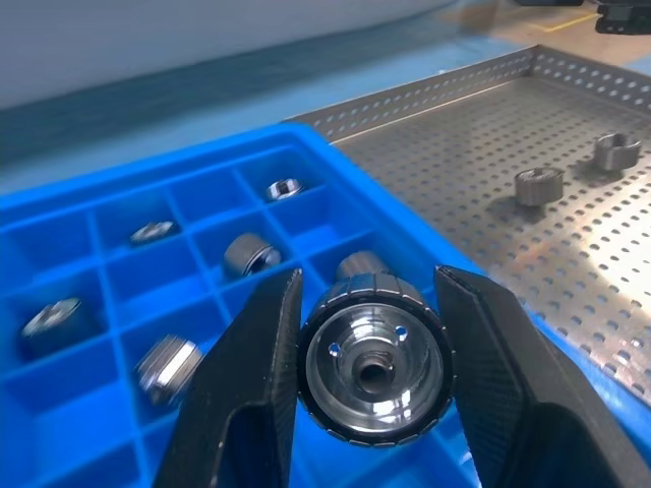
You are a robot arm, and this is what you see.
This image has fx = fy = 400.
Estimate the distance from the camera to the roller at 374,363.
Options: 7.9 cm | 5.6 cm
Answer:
7.9 cm
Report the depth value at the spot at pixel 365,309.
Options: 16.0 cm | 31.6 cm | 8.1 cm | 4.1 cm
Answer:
8.1 cm
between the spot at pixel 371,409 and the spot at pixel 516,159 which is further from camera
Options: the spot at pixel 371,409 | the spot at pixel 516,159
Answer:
the spot at pixel 516,159
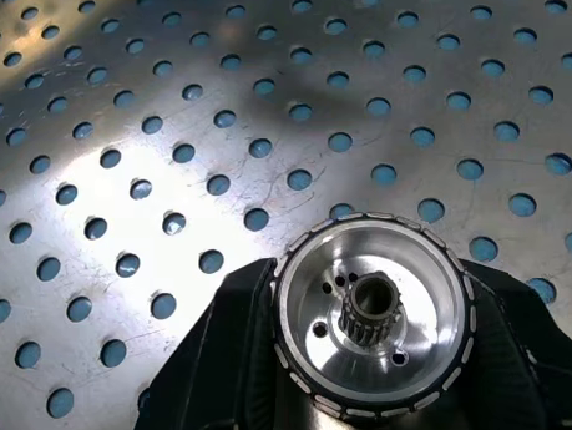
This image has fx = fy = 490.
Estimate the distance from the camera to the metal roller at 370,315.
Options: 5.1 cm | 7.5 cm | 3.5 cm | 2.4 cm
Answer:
7.5 cm
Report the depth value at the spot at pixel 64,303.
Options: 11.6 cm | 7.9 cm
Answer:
11.6 cm
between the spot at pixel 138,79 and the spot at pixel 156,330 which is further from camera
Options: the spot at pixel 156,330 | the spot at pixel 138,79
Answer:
the spot at pixel 138,79
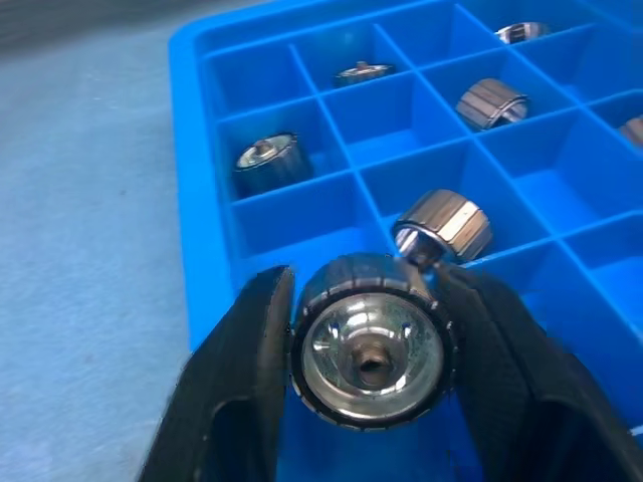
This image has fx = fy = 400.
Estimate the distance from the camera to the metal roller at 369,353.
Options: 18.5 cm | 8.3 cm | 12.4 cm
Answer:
8.3 cm
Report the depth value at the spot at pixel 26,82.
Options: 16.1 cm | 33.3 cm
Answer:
33.3 cm
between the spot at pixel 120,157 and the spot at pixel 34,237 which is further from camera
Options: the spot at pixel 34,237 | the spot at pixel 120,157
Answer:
the spot at pixel 120,157
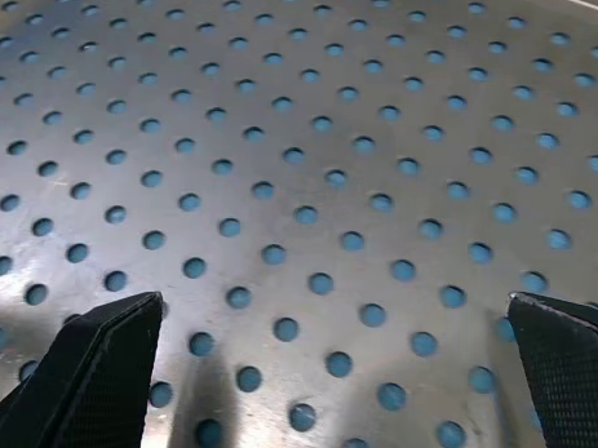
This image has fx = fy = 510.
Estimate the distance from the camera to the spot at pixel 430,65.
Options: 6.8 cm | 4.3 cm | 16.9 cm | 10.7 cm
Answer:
16.9 cm
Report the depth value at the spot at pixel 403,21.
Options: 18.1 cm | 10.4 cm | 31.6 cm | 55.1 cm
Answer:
18.1 cm
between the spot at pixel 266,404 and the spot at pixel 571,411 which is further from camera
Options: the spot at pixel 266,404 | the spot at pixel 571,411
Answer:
the spot at pixel 266,404
